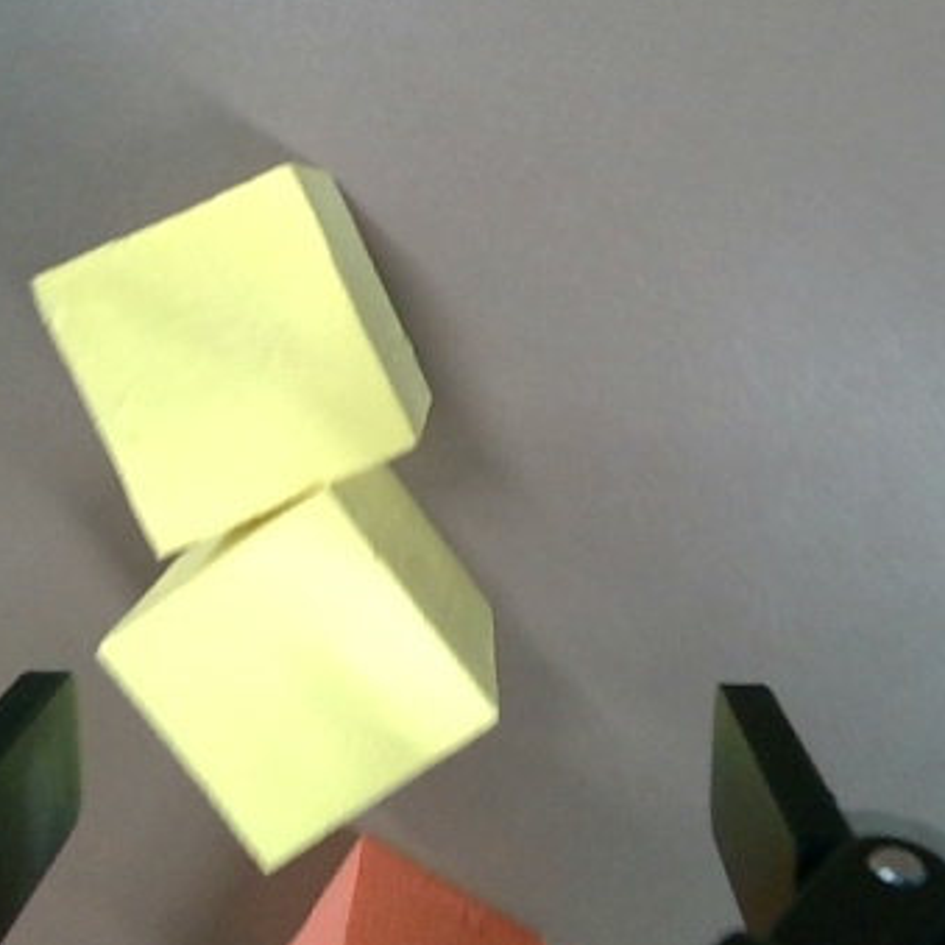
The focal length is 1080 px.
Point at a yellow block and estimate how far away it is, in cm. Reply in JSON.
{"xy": [305, 659], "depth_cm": 21.9}
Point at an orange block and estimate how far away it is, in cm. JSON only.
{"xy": [386, 924], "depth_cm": 26.5}
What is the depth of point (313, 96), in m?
0.27
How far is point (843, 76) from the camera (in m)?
0.27
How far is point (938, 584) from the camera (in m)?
0.28
